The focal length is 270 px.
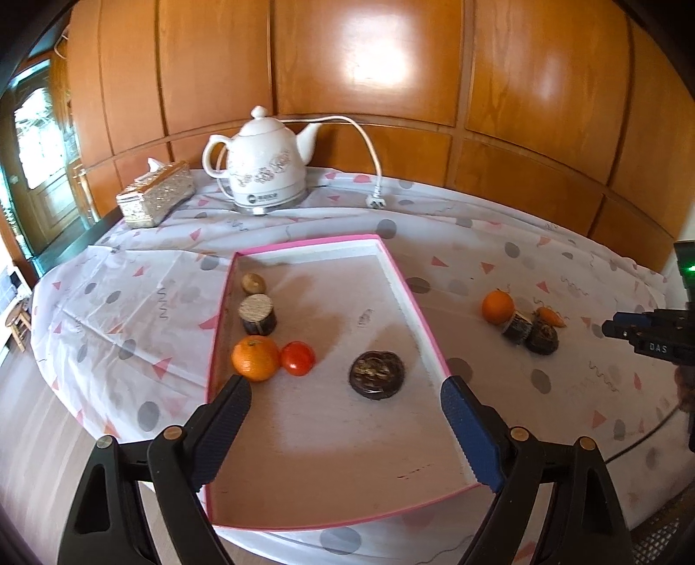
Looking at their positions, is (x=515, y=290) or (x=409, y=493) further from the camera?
(x=515, y=290)

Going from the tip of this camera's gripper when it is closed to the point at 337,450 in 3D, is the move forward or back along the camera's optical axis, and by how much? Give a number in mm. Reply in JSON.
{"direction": "forward", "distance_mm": 49}

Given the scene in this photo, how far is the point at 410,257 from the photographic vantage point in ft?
1.166

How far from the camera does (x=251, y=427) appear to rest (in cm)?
19.0

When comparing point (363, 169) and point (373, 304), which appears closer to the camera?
point (373, 304)

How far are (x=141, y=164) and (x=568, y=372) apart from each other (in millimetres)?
1169

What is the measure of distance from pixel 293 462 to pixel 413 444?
92mm

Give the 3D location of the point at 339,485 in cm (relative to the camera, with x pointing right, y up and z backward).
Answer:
(-0.4, -13.1, -16.0)

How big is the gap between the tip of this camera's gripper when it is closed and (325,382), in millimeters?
99

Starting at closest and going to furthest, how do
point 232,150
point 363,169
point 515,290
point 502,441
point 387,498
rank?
point 502,441
point 387,498
point 515,290
point 232,150
point 363,169

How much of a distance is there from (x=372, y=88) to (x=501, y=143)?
273 mm

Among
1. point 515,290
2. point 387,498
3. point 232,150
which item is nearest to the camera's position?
point 387,498

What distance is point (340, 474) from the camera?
0.166 m

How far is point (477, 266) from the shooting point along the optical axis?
0.355 metres

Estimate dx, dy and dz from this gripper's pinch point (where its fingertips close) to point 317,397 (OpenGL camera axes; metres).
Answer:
(-0.023, -0.044, -0.081)

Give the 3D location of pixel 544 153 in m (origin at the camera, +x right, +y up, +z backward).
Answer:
(0.399, 0.301, -0.361)

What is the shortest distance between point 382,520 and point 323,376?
0.131 metres

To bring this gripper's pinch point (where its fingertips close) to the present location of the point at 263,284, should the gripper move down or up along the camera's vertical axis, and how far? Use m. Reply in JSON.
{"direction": "up", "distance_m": 0.056}

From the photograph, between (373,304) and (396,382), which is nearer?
(396,382)

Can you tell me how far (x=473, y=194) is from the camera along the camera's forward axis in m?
0.482

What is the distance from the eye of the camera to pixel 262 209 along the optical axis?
0.453m

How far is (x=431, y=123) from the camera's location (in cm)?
41.6

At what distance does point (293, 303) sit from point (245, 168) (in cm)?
28.0

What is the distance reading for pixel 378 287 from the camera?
1.002 ft

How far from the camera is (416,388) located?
0.216 meters

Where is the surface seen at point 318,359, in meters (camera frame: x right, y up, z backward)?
(-0.025, -0.051, -0.238)

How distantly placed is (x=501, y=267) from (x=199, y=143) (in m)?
0.760
